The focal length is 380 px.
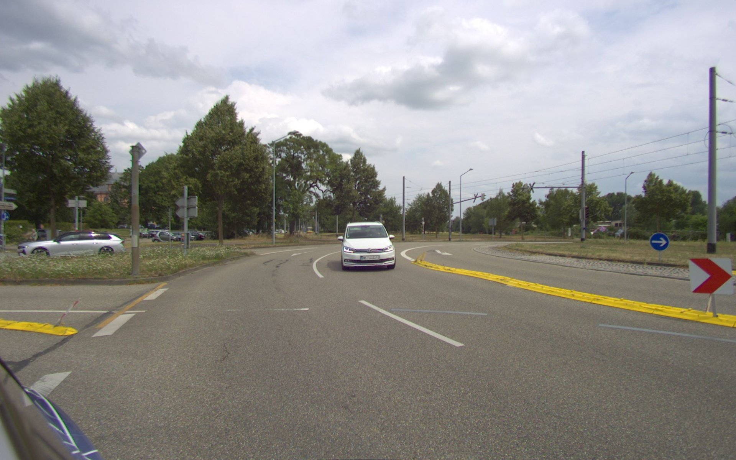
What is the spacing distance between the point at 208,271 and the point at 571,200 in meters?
62.5

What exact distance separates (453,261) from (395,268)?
4.22 meters

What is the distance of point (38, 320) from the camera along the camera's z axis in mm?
6732

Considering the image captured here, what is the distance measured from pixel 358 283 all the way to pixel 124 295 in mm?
5895

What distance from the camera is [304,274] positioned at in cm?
1339

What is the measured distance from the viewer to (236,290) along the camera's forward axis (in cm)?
993

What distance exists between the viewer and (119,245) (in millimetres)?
21110

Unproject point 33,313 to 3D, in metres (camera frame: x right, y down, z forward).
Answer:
(-6.34, 1.59, 7.36)

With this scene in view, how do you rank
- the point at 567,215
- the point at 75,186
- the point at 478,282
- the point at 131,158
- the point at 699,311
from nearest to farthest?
the point at 699,311, the point at 478,282, the point at 131,158, the point at 75,186, the point at 567,215

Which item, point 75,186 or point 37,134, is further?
point 75,186

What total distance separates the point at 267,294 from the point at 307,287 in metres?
1.25

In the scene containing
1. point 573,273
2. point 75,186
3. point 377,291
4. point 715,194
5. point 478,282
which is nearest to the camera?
point 377,291

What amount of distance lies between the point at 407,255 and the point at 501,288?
14.7 meters

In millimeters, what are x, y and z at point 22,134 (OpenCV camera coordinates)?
(-22100, -5952, 24831)

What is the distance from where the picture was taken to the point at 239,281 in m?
11.6

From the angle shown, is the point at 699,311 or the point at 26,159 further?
the point at 26,159

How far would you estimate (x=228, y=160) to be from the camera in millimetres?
28253

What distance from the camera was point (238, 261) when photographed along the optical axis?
1984cm

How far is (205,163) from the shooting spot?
29143mm

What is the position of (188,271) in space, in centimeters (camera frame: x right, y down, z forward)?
(-635, 152, 1391)

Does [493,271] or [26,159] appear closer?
[493,271]

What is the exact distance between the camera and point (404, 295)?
8740 mm

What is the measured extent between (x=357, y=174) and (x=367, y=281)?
120 ft
